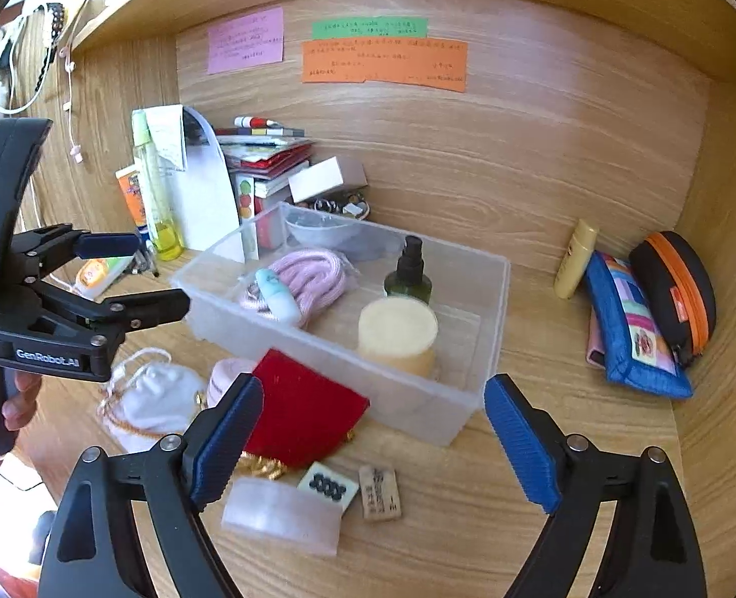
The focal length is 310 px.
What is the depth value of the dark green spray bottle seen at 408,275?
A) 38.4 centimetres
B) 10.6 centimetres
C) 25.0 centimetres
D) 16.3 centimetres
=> C
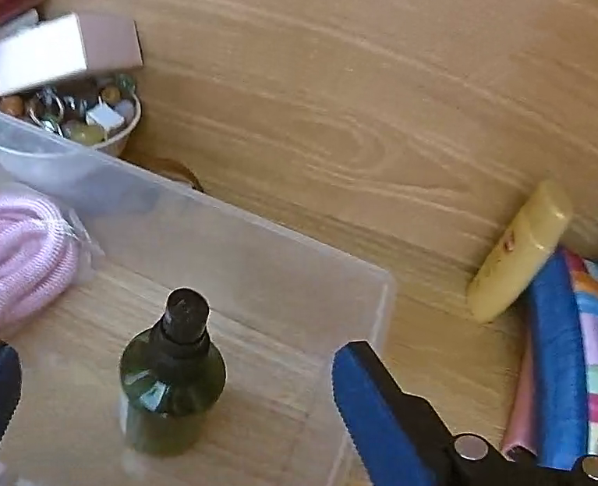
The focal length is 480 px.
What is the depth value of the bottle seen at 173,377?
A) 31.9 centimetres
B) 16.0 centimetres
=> B
